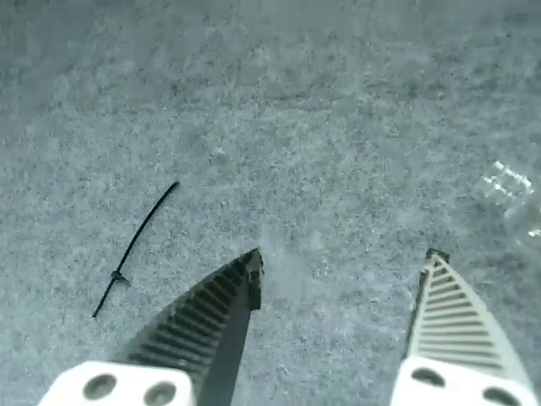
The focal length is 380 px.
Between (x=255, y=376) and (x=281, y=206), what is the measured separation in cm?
9.5

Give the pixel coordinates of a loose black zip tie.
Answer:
(117,276)

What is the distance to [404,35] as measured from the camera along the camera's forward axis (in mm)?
200

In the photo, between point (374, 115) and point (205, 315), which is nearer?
point (205, 315)

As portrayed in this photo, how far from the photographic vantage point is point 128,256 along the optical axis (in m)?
0.258

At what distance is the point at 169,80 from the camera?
0.849 feet

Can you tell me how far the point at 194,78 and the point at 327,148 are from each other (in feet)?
0.341

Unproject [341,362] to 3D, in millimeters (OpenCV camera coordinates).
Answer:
(37, 82, 195)

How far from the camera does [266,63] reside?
0.756 feet

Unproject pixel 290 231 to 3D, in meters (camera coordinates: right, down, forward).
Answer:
(0.012, 0.016, 0.214)

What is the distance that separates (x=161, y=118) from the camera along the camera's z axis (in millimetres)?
258

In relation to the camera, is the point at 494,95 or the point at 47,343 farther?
the point at 47,343

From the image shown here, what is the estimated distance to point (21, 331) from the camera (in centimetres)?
29.1

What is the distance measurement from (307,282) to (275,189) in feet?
0.183

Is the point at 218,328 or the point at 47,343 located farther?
the point at 47,343

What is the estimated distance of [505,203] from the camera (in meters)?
0.175

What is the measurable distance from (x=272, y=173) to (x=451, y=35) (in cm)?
11.5

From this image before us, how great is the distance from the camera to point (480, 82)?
7.23 inches
